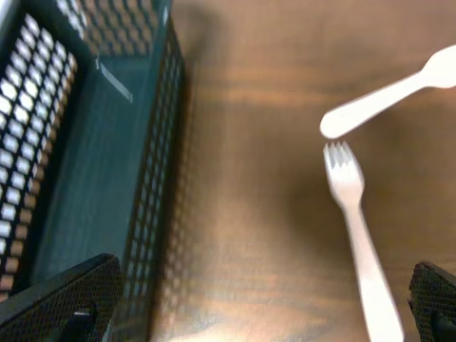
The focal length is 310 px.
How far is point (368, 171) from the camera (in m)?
0.256
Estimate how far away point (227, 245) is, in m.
0.244
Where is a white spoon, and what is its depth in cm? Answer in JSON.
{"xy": [452, 63], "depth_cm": 27.9}
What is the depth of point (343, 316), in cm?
22.1
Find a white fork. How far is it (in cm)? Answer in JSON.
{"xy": [345, 175], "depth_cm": 24.8}
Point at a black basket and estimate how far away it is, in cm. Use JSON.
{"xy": [70, 117], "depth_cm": 28.4}
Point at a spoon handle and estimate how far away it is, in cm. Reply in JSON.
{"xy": [343, 119], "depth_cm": 27.2}
